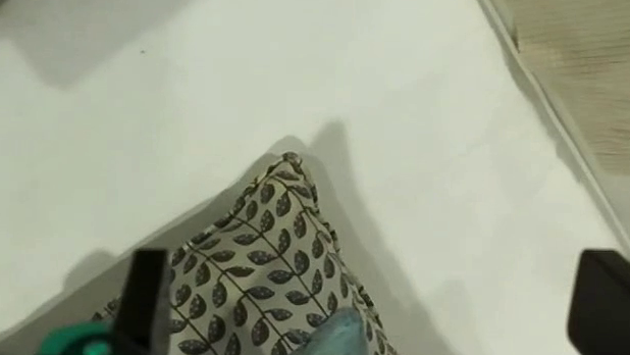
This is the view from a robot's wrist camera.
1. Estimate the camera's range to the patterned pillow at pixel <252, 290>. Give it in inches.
That's 21.9 in.
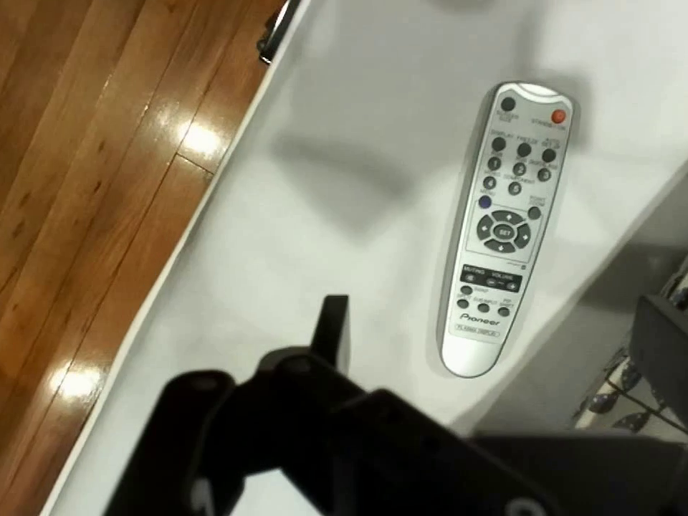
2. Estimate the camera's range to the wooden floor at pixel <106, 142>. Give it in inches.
That's 35.7 in.
